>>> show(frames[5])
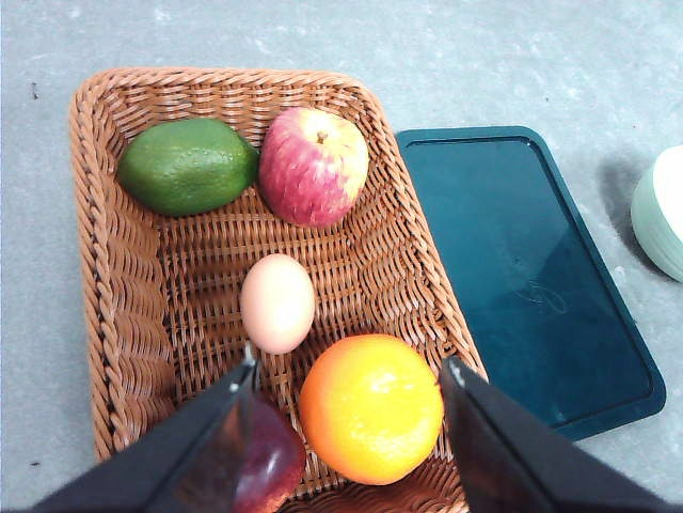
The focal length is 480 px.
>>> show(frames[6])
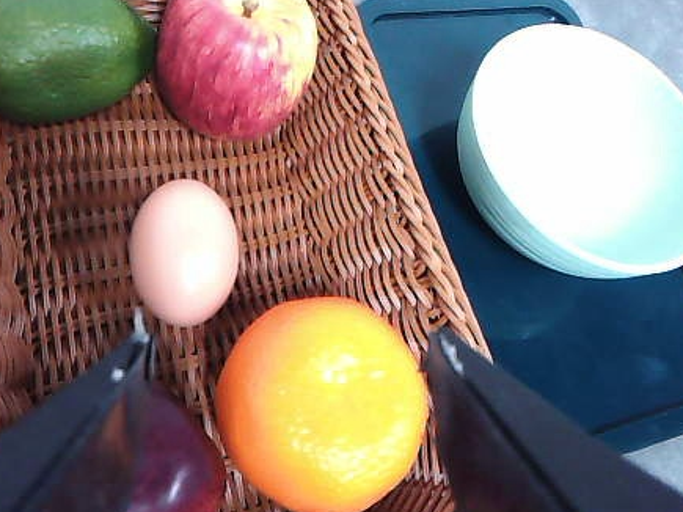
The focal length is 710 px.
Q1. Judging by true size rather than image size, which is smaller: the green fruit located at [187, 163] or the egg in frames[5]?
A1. The egg.

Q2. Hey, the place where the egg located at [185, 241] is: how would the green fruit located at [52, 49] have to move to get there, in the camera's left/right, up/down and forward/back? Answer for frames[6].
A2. Right 5.5 cm; down 7.6 cm; back 0.9 cm.

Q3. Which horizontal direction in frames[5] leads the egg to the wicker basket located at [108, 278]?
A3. Left.

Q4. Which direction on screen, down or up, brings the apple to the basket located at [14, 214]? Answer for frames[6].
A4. Down.

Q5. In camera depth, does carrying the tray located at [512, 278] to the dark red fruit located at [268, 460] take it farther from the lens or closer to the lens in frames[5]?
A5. Closer.

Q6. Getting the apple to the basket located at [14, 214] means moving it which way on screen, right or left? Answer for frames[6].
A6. Left.

